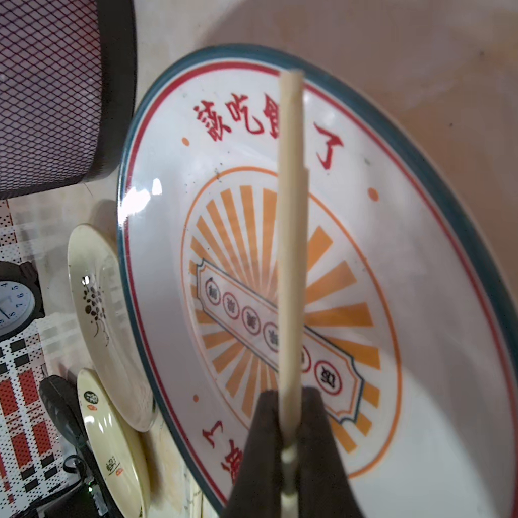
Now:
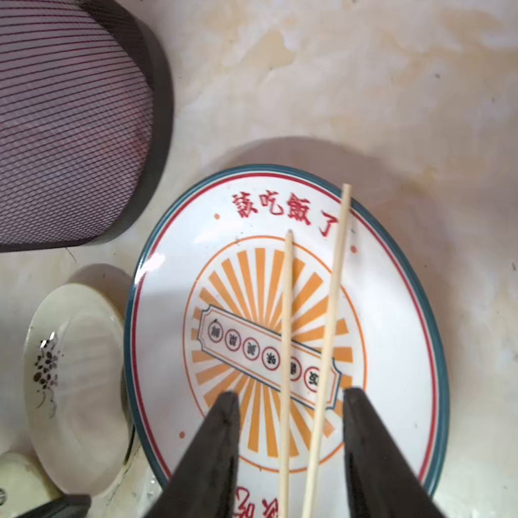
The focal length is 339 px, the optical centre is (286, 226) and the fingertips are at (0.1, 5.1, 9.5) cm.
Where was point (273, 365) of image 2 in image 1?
[276, 345]
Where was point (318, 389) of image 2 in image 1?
[333, 388]
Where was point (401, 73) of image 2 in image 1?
out of view
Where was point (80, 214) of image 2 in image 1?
[46, 151]
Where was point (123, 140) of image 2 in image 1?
[70, 44]
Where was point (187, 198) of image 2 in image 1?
[141, 120]
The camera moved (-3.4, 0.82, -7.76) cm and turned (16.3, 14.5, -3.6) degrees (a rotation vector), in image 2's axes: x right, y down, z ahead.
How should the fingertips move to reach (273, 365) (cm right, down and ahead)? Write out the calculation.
Match in image 1: (276, 345)
Lens distortion: small
With the camera's turn undone = (276, 345) rotated by (-16.3, -14.5, 3.6) degrees = (165, 475)
Shift in y = 475 - 365 = 110 px
Pixels from centre = 475 - 226 = 249 px
Depth = (focal length * move down - pixels from centre * move ahead) / shift = (339 * 0.82 - 249 * (-7.76)) / 110 = (277.98 - (-1932.24)) / 110 = 2210.22 / 110 = 20.1 cm
Right of the camera ≈ -0.8 cm
Down from the camera ≈ 7.6 cm
From the fingertips = (right, down, depth) - fingertips = (-0.8, 7.6, 20.1) - (0.1, 5.1, 9.5) = (-0.9, 2.5, 10.6) cm
Between the fingers? no
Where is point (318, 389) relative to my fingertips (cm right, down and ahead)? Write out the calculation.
Match in image 1: (333, 388)
Lens distortion: small
With the camera's turn undone = (333, 388) rotated by (-16.3, -14.5, 3.6) degrees = (231, 530)
Shift in y = 530 - 389 = 141 px
Pixels from centre = 530 - 226 = 304 px
Depth = (focal length * move down - pixels from centre * move ahead) / shift = (339 * 0.82 - 304 * (-7.76)) / 141 = (277.98 - (-2359.04)) / 141 = 2637.02 / 141 = 18.7 cm
Right of the camera ≈ 1.8 cm
Down from the camera ≈ 8.4 cm
From the fingertips = (right, down, depth) - fingertips = (1.8, 8.4, 18.7) - (0.1, 5.1, 9.5) = (1.7, 3.3, 9.2) cm
Between the fingers? no
